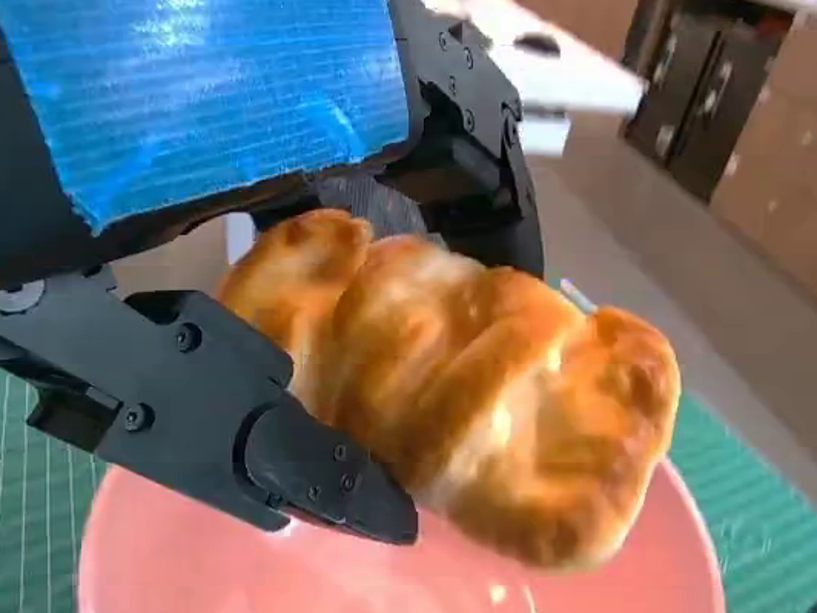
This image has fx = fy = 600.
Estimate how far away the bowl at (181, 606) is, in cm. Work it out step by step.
True size ≈ 18.8 cm
Edges: (80, 572), (719, 572)
Size in pixels = 719 - 80 = 639 px
Distance = focal length * true size / size in pixels = 600 * 18.8 / 639 = 17.7 cm
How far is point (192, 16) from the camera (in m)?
0.057
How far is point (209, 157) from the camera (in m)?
0.060
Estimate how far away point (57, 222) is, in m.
0.053
